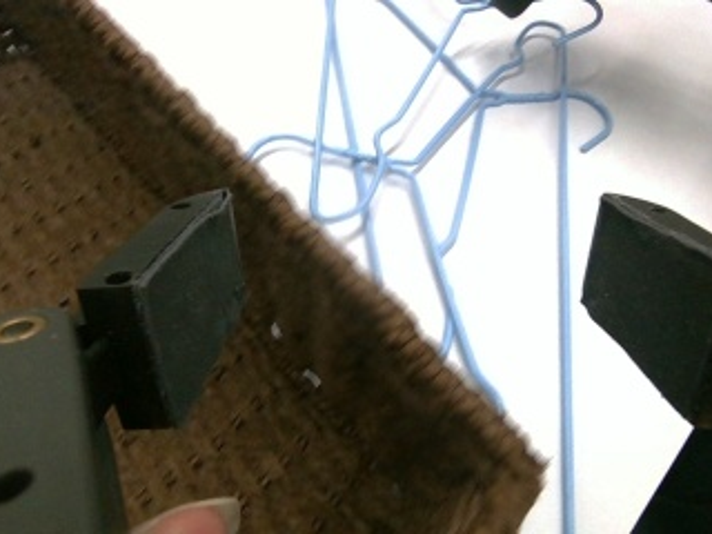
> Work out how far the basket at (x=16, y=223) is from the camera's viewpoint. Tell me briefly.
About 26.0 centimetres.
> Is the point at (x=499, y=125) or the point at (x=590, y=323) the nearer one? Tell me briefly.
Going with the point at (x=590, y=323).
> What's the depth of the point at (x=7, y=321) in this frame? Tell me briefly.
Looks like 7.4 centimetres.
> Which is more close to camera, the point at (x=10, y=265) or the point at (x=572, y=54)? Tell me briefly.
The point at (x=10, y=265), I think.
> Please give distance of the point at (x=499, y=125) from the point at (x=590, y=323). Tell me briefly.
15.5 centimetres or so.
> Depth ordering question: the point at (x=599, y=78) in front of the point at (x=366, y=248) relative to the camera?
No.
